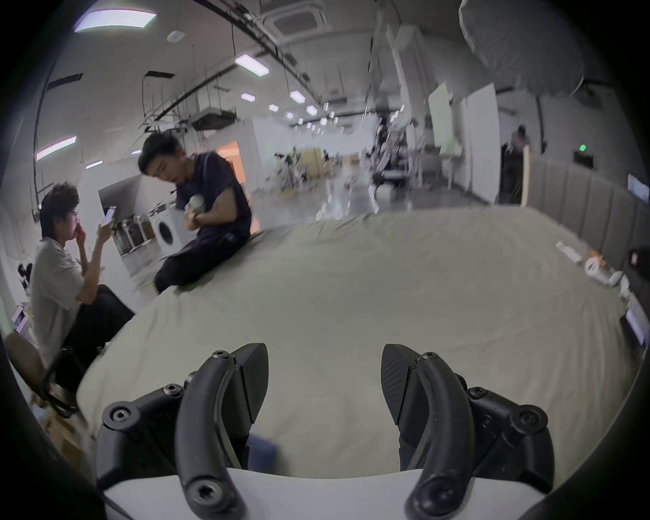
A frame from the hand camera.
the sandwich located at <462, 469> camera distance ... sandwich not found
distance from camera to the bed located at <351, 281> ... 50.7 cm
